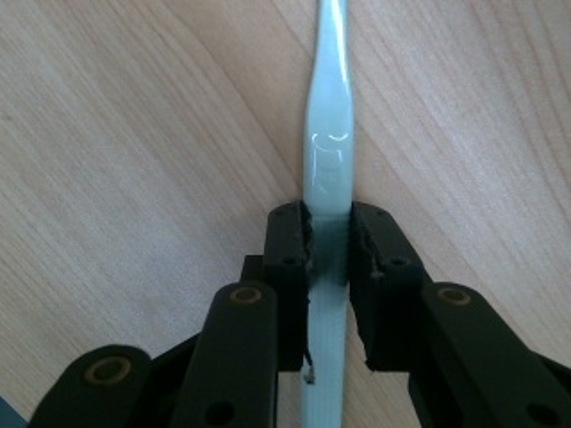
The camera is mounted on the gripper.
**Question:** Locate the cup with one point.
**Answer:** No cup in view, so I can't say.

